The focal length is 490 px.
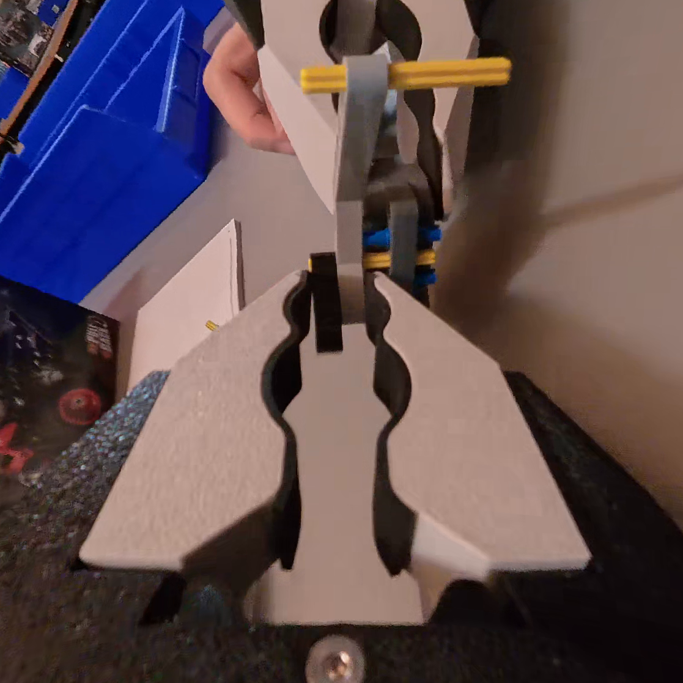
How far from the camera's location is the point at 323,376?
9.01 inches

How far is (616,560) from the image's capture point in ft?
0.213

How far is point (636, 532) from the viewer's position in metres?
0.068

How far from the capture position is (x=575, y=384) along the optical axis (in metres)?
0.152

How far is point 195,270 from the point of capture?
1.161 ft

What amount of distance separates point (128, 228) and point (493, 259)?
0.367m

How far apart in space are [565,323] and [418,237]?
0.056 m

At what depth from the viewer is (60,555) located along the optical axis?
0.065 meters

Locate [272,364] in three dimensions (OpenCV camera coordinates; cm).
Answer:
(-1.4, 0.4, 9.8)

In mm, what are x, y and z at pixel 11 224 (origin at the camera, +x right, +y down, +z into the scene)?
(-279, -100, 412)

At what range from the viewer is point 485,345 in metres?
0.178

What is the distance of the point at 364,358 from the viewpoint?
0.216 meters

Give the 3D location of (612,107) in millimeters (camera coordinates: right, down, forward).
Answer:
(98, -85, 176)

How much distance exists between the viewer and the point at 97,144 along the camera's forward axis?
0.359 m
